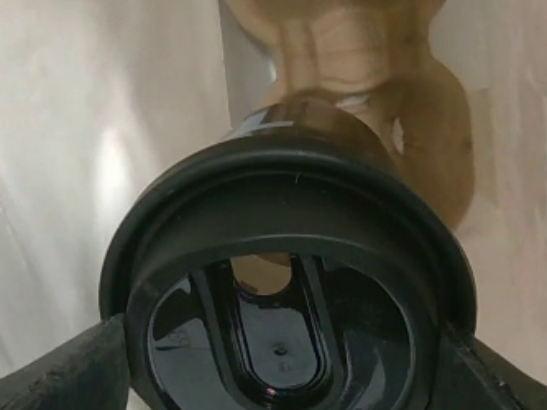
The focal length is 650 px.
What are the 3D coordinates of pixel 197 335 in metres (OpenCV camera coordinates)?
(-0.017, 0.029, 0.143)

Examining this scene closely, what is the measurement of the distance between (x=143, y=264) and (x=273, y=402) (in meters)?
0.04

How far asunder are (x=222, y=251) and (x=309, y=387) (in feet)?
0.14

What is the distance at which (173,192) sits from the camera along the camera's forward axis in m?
0.14

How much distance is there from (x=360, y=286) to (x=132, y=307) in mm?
49

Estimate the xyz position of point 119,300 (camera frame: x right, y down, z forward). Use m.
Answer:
(-0.036, 0.023, 0.151)

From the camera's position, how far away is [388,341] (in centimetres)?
14.0

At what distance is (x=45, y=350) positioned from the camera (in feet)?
1.13

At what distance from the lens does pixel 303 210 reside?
5.23 inches

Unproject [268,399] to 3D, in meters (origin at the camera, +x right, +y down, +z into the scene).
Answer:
(-0.001, 0.046, 0.151)

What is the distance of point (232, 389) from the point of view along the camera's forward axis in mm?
147

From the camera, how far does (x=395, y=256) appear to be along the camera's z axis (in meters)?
0.13

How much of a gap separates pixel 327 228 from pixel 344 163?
17 millimetres

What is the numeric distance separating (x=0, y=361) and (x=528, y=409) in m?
0.31

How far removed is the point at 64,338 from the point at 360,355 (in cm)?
24.5

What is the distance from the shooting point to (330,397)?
0.482ft

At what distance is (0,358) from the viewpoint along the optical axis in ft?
1.10

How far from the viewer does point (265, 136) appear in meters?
0.14
